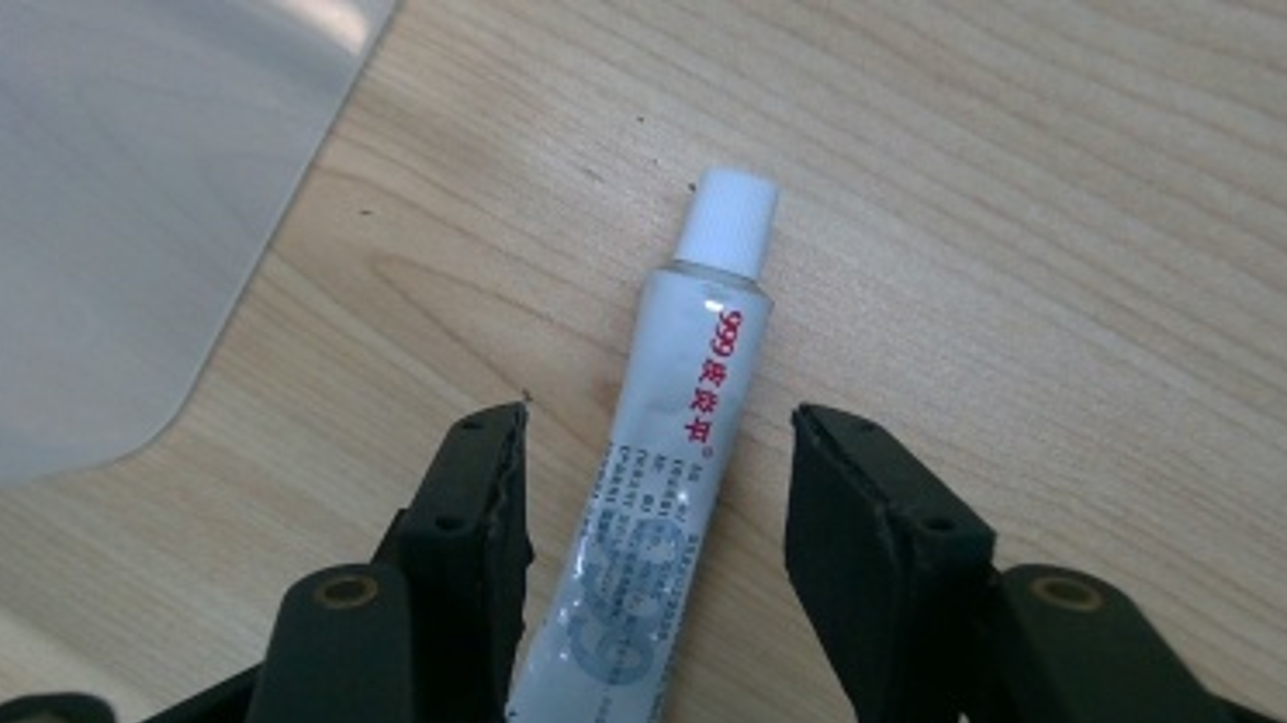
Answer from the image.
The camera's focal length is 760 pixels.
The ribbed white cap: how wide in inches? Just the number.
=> 0.5
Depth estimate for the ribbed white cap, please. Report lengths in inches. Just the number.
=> 4.8
